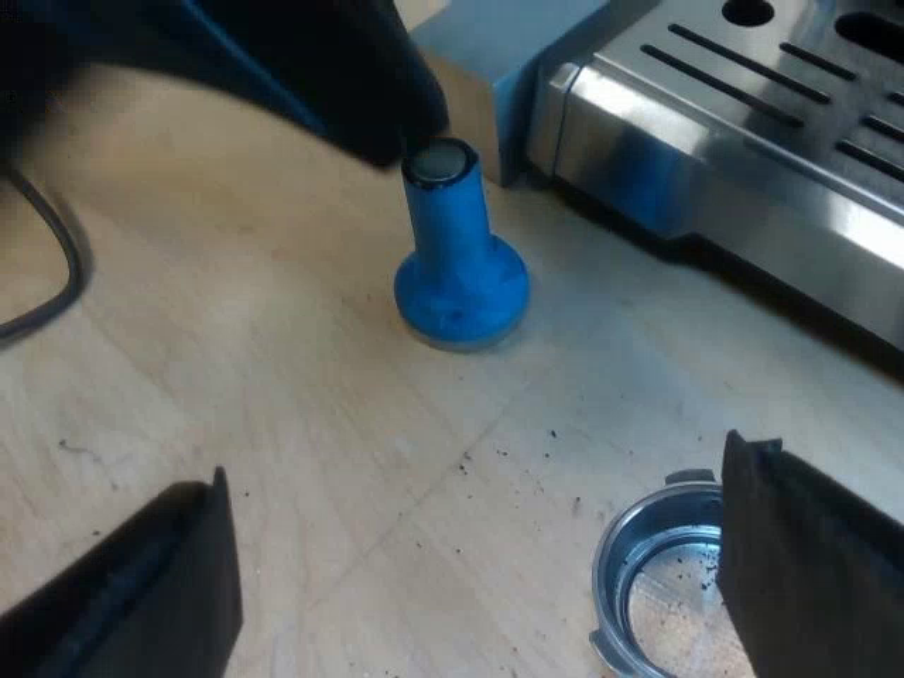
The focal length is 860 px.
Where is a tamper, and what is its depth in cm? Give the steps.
Location: (461, 254)
Opposite edges: (461, 140), (461, 348)
Size in the image = 348 - 140 = 208 px
True size ~ 7.5 cm
Distance = focal length * true size / size in the image = 860 * 7.5 / 208 = 31.0 cm
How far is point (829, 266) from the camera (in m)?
0.28
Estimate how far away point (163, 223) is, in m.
0.38
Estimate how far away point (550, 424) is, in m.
0.30
